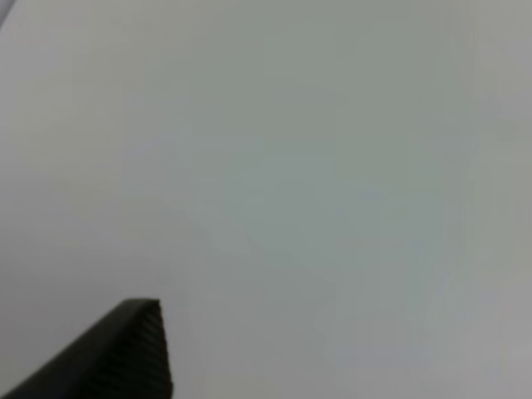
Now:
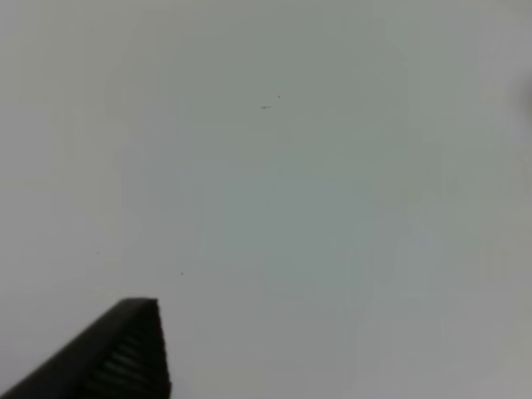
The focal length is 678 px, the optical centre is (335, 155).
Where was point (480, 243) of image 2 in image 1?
[529, 192]
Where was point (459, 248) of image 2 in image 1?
[509, 195]
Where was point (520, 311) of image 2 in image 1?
out of view
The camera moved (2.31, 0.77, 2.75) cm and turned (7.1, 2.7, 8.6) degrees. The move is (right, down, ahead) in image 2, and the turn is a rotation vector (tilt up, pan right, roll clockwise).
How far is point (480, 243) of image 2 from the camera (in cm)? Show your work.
Match in image 1: (529, 192)
Lens distortion: small
Corrected for the turn = (529, 192) rotated by (-7.1, -2.7, -8.6) degrees = (507, 249)
Disparity in x = 507 − 480 = 27 px
Pixels from centre = 507 − 335 = 172 px
Depth = (focal length × move right − pixels from centre × move ahead) / disparity = (678 × 2.31 − 172 × 2.75) / 27 = (1566.18 − 473) / 27 = 1093.18 / 27 = 40.5 cm
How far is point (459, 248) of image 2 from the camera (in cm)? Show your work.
Match in image 1: (509, 195)
Lens distortion: small
Corrected for the turn = (509, 195) rotated by (-7.1, -2.7, -8.6) degrees = (488, 255)
Disparity in x = 488 − 459 = 29 px
Pixels from centre = 488 − 335 = 153 px
Depth = (focal length × move right − pixels from centre × move ahead) / disparity = (678 × 2.31 − 153 × 2.75) / 29 = (1566.18 − 420.75) / 29 = 1145.43 / 29 = 39.5 cm
